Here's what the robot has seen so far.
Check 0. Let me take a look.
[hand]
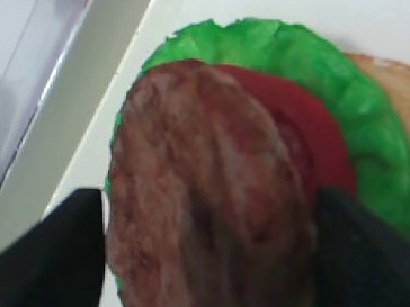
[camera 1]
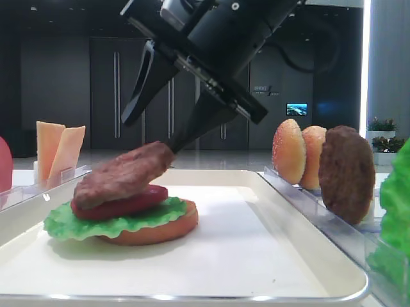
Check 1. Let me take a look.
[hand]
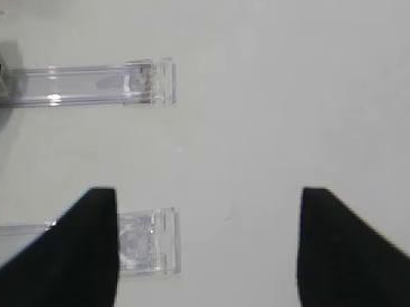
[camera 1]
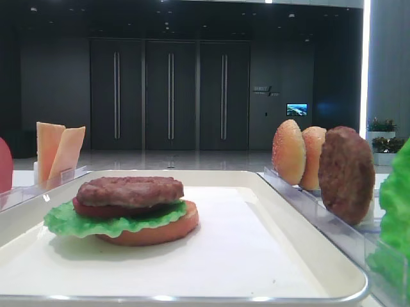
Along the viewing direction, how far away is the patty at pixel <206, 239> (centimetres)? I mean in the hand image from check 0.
11.1cm.
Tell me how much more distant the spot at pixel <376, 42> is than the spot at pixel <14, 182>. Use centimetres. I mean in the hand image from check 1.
7.6cm.
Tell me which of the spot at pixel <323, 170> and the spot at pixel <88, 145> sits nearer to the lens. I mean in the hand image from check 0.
The spot at pixel <323, 170>.
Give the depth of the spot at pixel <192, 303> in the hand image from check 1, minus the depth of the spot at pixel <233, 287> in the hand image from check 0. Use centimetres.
21.4cm.
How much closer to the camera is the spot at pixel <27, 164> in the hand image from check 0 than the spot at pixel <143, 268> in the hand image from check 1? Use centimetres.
8.8cm.
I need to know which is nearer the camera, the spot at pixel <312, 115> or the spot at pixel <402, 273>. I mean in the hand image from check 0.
The spot at pixel <402, 273>.
